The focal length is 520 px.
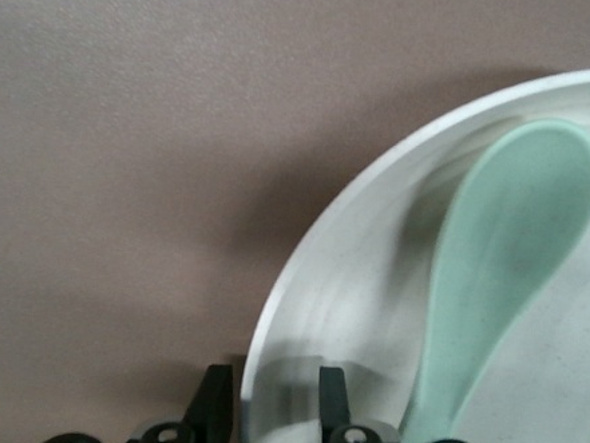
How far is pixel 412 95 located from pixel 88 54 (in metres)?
0.095

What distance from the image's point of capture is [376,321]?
0.158 m

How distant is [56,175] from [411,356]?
0.121m

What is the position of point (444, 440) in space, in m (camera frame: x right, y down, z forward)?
(0.033, 0.048, 0.113)

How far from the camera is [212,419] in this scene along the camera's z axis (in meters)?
0.134

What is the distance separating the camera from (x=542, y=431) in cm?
16.9

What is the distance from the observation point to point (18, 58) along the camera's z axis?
151 mm

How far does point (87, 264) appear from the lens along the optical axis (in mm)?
162

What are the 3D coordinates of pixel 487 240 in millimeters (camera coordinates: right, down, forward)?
(54, 5, 145)

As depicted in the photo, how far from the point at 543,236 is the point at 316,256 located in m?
0.065

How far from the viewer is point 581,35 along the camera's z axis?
0.148 m

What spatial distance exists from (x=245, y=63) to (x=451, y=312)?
93 mm

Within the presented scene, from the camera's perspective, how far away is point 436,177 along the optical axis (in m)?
0.146

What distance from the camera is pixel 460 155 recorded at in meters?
0.144

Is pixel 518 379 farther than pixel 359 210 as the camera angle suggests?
Yes

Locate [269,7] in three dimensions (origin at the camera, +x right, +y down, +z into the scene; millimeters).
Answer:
(-7, -61, 147)

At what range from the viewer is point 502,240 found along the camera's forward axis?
0.145 meters

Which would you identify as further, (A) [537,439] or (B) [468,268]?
(A) [537,439]

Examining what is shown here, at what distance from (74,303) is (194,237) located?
4.4 cm

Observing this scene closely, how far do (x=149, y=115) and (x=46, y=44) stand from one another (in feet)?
0.115

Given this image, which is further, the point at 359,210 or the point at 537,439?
the point at 537,439
